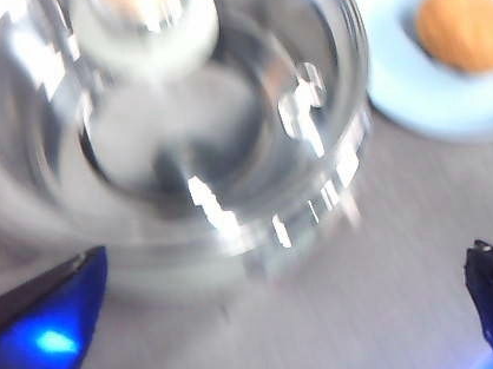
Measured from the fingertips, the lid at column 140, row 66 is 6.5 inches away.
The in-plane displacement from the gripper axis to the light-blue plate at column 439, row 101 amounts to 5.0 inches right and 1.8 inches down.
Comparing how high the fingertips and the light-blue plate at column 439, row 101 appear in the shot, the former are lower.
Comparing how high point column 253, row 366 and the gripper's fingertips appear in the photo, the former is lower.
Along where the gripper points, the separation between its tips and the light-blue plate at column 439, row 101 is 12.8 inches.
